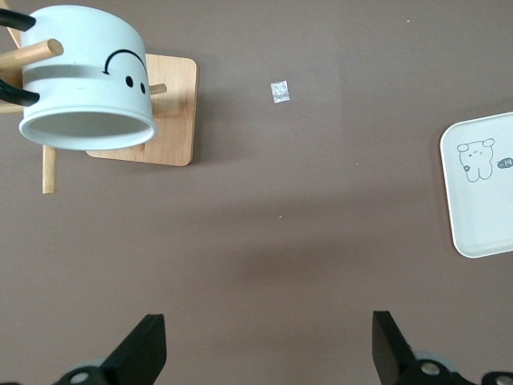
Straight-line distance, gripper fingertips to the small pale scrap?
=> About 0.422m
